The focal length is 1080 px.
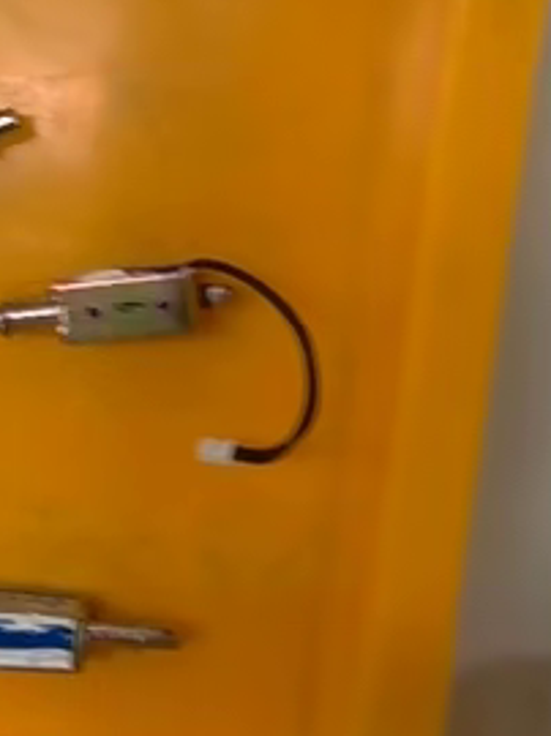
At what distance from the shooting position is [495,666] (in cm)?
26.9

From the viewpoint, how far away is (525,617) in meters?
0.267

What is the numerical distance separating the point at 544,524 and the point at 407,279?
3.82 inches

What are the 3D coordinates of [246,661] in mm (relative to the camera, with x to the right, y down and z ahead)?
(-7, 73, 267)

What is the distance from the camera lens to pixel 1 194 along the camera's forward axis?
0.805 ft

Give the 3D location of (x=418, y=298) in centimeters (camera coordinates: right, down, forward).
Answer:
(2.5, -1.2, 18.6)

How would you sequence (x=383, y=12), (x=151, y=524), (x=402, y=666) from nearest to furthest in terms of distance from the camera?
(x=402, y=666), (x=383, y=12), (x=151, y=524)

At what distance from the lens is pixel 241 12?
0.785 ft

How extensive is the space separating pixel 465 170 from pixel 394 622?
0.083 metres

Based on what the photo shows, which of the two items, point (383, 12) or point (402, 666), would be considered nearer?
point (402, 666)

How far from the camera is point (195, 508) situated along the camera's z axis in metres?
0.259

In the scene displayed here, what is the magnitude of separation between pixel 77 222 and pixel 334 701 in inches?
4.78

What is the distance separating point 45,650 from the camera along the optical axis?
0.251 metres

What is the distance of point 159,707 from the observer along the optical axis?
0.269 metres

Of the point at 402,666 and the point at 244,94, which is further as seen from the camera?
the point at 244,94

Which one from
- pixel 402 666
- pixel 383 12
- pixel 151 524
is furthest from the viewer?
pixel 151 524

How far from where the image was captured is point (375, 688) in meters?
0.199

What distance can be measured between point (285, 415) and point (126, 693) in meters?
0.082

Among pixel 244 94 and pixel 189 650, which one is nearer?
pixel 244 94

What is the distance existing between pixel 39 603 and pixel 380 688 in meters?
0.092

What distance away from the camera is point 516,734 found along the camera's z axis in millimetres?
272

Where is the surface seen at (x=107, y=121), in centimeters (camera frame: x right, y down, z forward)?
(-3.8, -5.5, 24.3)

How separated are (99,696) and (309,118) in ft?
0.492
